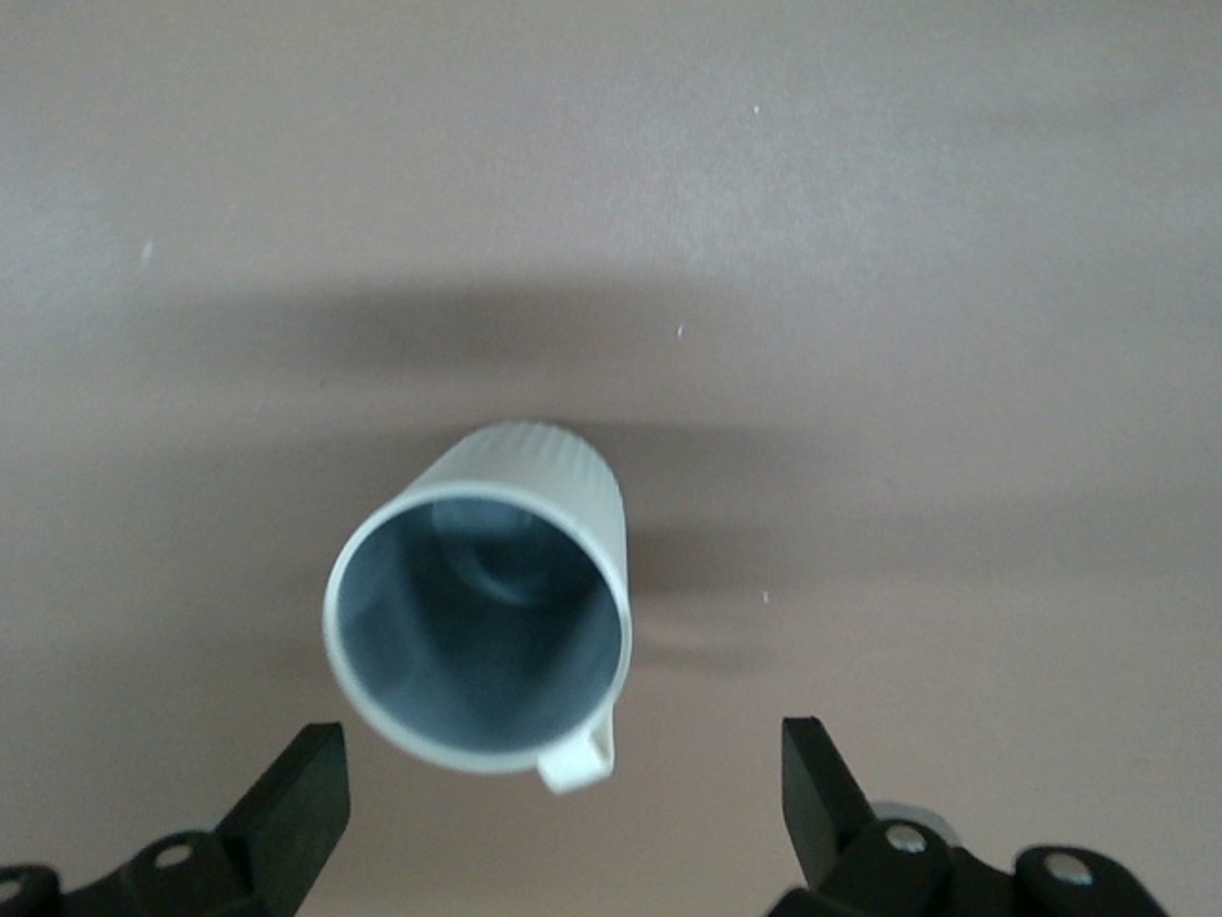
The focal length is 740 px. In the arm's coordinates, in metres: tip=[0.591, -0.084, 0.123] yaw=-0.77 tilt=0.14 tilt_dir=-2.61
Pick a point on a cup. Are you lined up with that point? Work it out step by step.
Cup: pixel (478, 625)
Spot straight below the gripper: (597, 528)
Error right in the image ≈ -0.044 m
Error up in the image ≈ -0.028 m
Image right, in the arm's axes = (cos(yaw), sin(yaw)) = (cos(-0.77), sin(-0.77)) = (0.718, -0.696)
Image up, in the arm's axes = (-sin(yaw), cos(yaw)) = (0.696, 0.718)
Move = error right × image right + error up × image up = -0.044 × (0.718, -0.696) + (-0.028) × (0.696, 0.718) = (-0.051, 0.011) m
New position = tip + move = (0.591, -0.084) + (-0.051, 0.011) = (0.540, -0.073) m
Length of the move = √((-0.051)² + 0.011²) = 0.052 m
Lined up (within 0.02 m)? 0.052 ≥ 0.02, so no
